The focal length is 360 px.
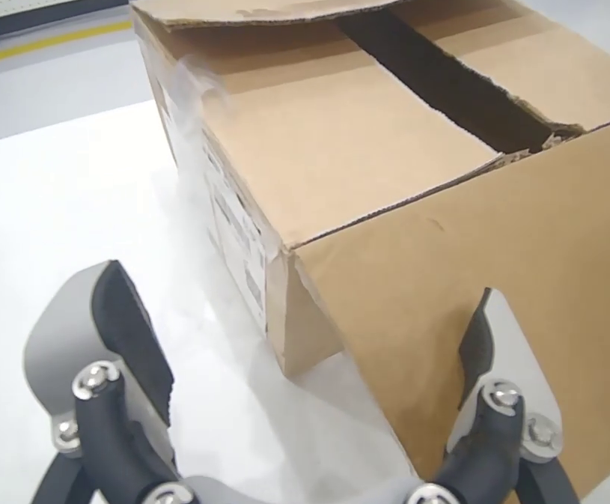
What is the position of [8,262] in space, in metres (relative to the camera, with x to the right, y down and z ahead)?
(-0.266, 0.009, 0.307)

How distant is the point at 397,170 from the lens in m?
0.165

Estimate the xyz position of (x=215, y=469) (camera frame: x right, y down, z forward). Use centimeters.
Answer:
(-6.0, 14.4, 22.5)

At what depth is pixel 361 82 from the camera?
208mm

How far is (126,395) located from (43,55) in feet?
7.573

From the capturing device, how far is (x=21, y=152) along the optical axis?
38.6cm

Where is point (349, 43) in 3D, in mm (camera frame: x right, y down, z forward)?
(28, -136, 237)

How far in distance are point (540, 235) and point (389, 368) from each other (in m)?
0.095

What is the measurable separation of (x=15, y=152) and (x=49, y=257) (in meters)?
0.164

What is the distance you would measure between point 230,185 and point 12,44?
94.92 inches

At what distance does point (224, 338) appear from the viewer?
28.0 cm

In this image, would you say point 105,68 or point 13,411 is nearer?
point 13,411

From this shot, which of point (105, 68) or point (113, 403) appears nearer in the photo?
point (113, 403)

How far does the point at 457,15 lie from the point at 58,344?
1.135 feet

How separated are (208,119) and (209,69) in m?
0.044

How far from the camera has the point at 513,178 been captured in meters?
0.167

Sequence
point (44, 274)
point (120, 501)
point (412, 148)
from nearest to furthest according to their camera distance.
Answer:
point (120, 501) → point (412, 148) → point (44, 274)

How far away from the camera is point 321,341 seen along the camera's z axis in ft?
0.768

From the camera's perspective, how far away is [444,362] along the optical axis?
0.396 feet

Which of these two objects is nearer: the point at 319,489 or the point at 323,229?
the point at 323,229

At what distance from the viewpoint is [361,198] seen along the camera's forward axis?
153 mm

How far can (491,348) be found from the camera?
95 mm

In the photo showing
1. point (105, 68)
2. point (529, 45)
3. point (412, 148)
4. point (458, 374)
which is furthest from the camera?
point (105, 68)
